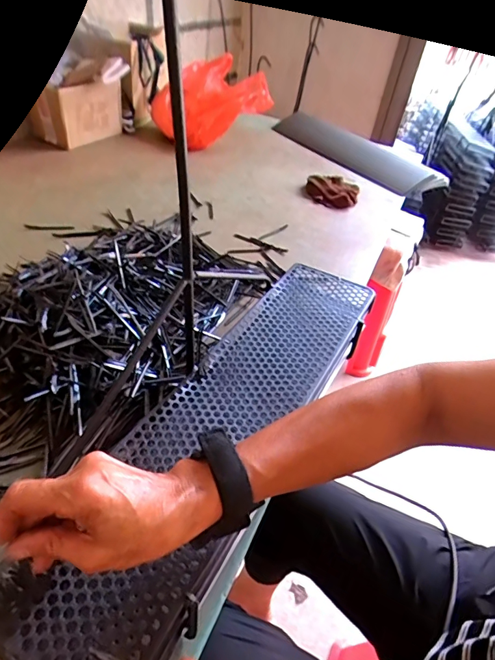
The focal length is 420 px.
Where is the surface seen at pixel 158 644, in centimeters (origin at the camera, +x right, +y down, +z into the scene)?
(-6.6, 23.6, 31.5)

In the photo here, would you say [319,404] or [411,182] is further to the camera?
[411,182]

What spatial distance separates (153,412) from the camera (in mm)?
564

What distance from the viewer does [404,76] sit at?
136.4 centimetres

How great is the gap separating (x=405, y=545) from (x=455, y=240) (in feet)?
5.931

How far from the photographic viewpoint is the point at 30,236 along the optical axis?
0.810m

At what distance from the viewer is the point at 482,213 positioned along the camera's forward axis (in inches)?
75.21

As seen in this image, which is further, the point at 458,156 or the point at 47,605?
the point at 458,156

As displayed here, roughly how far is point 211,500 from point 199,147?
1.083 metres

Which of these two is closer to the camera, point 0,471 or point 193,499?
point 193,499

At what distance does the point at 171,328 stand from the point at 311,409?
1.111ft

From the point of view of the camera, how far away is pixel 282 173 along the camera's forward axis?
3.744ft

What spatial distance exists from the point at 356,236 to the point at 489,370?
724mm

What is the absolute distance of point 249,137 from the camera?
1.221 meters

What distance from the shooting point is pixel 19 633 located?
0.305m

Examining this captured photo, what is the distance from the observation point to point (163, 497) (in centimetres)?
27.8

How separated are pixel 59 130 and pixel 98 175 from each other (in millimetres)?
189

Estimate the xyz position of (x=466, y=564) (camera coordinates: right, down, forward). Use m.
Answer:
(0.246, 0.264, 0.474)

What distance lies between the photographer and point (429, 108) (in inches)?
68.67

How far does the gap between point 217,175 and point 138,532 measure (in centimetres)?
96.8

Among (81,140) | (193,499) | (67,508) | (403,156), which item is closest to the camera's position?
(67,508)

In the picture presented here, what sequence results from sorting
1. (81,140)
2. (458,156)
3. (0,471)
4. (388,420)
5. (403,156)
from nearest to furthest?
(388,420) < (0,471) < (81,140) < (403,156) < (458,156)

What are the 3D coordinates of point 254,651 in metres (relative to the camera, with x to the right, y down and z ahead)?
(0.008, 0.329, 0.430)
